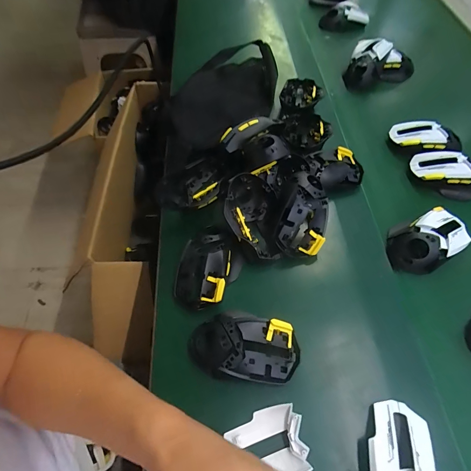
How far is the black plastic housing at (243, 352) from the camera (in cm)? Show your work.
Endpoints: (188, 341), (300, 354)
True size ≈ 12.2 cm
Size in pixels = √((300 − 188)² + (354 − 341)²) = 113 px
Focal length ≈ 310 px
Depth = focal length × true size / size in pixels = 310 × 12.2 / 113 = 33.5 cm
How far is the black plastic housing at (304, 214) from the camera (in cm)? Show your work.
Endpoints: (305, 171), (294, 257)
True size ≈ 11.2 cm
Size in pixels = √((305 − 294)² + (257 − 171)²) = 87 px
Depth = focal length × true size / size in pixels = 310 × 11.2 / 87 = 39.9 cm
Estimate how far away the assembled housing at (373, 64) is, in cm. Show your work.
Endpoints: (343, 73), (413, 73)
True size ≈ 14.0 cm
Size in pixels = 413 − 343 = 70 px
Depth = focal length × true size / size in pixels = 310 × 14.0 / 70 = 62.0 cm
